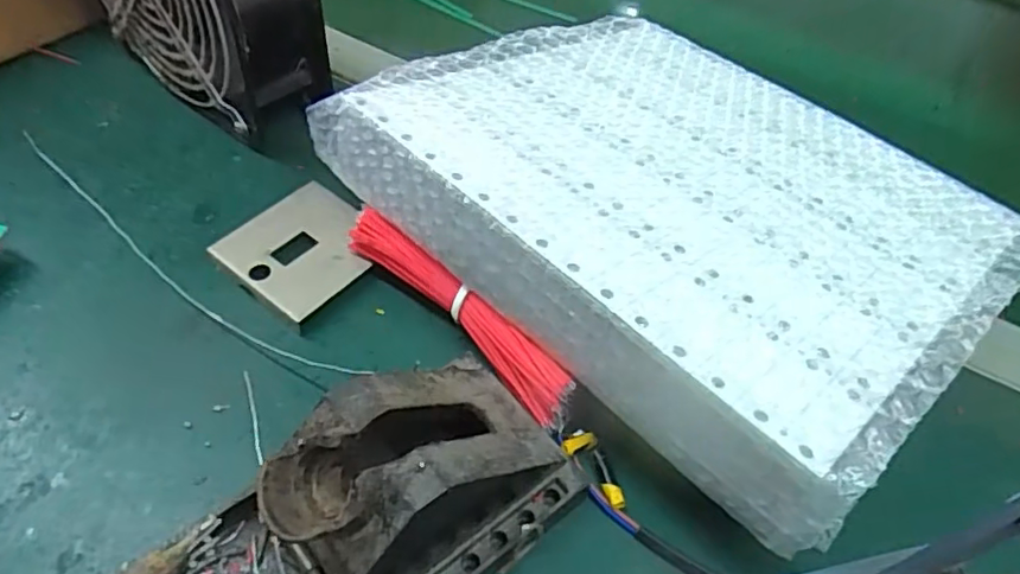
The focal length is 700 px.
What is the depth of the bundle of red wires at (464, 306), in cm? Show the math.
Endpoints: (358, 215), (562, 407)
Real size: about 11.9 cm
Apparent size = sqrt((562 - 358)^2 + (407 - 215)^2) = 280 px
Depth = focal length * real size / apparent size = 700 * 11.9 / 280 = 29.8 cm
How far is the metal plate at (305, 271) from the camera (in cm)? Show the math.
Endpoints: (247, 290), (353, 207)
Real size: about 6.4 cm
Apparent size = sqrt((353 - 247)^2 + (290 - 207)^2) = 135 px
Depth = focal length * real size / apparent size = 700 * 6.4 / 135 = 33.2 cm
